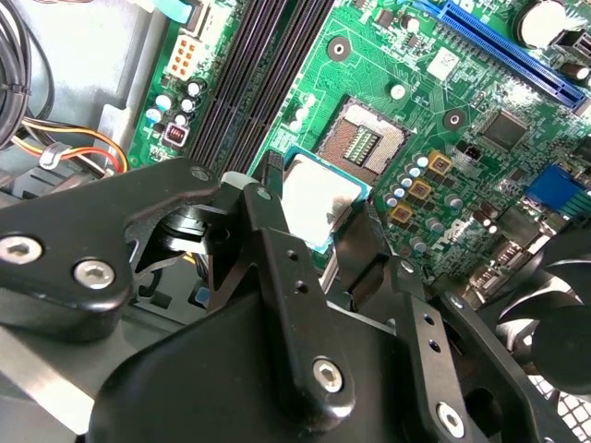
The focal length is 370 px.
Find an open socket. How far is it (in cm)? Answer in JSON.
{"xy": [362, 141], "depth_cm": 20.8}
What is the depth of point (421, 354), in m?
0.080
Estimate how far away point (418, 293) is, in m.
0.113
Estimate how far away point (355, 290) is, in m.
0.132
